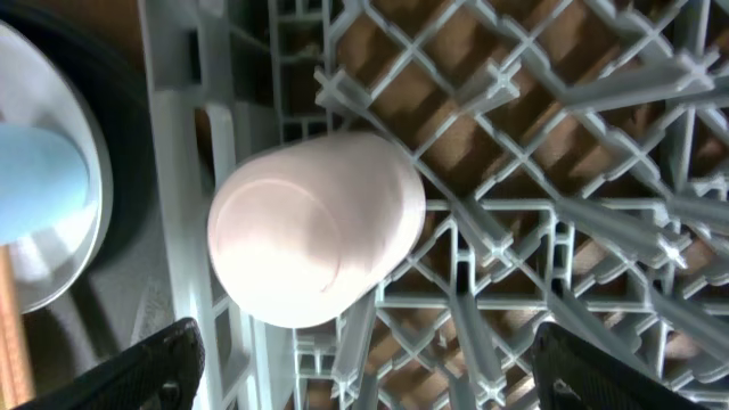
The lateral and vertical move bringing the gripper in line with the blue cup at (43, 174) is 6.7 inches to the left and 0.2 inches up.
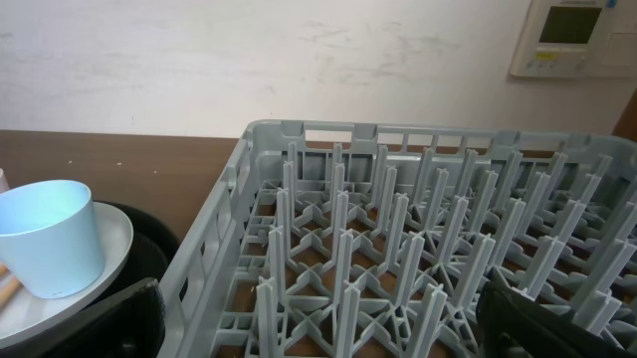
The lateral and vertical move bringing the gripper in line with the pale plate at (32, 313) is 9.5 inches to the left and 5.8 inches down.
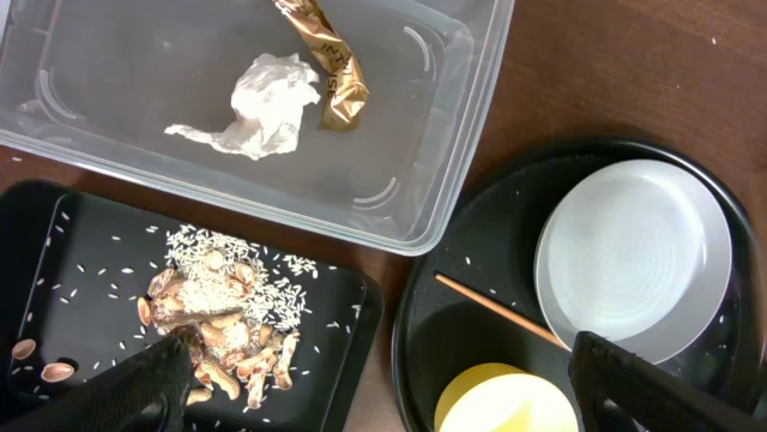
The lateral and vertical move bringing the gripper in line with the brown-gold wrapper at (348, 91) is 1.0 inches to the left and 1.1 inches up.
